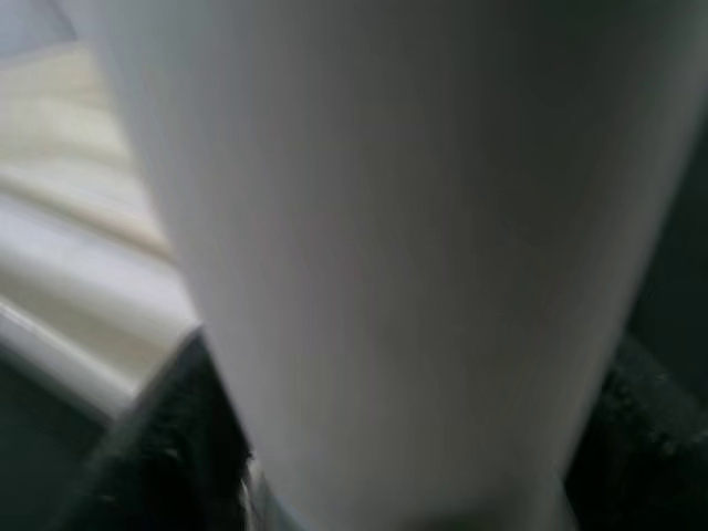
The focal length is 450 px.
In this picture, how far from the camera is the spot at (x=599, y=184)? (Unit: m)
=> 0.068 m.
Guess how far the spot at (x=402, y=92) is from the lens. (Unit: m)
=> 0.042 m.
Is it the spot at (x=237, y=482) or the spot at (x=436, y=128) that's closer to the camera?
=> The spot at (x=436, y=128).
